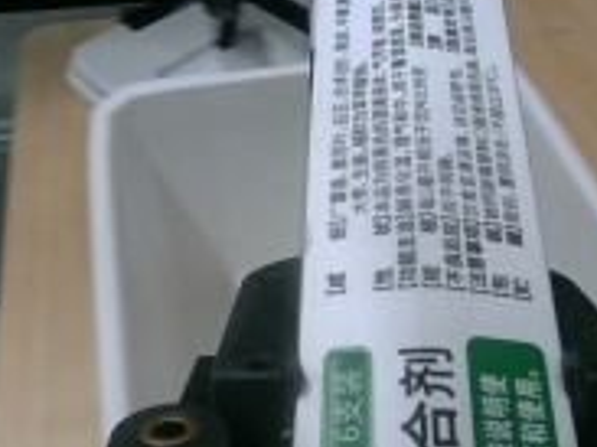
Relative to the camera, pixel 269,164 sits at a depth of 33.0 cm.
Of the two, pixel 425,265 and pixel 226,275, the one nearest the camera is pixel 425,265.
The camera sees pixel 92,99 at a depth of 49.6 cm.
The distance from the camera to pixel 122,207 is 26.9 cm.
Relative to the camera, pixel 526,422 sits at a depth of 7.0 cm.
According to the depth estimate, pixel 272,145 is 32.4 cm from the camera.
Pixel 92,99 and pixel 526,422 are 46.7 cm apart.
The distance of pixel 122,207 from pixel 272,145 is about 8.3 cm.
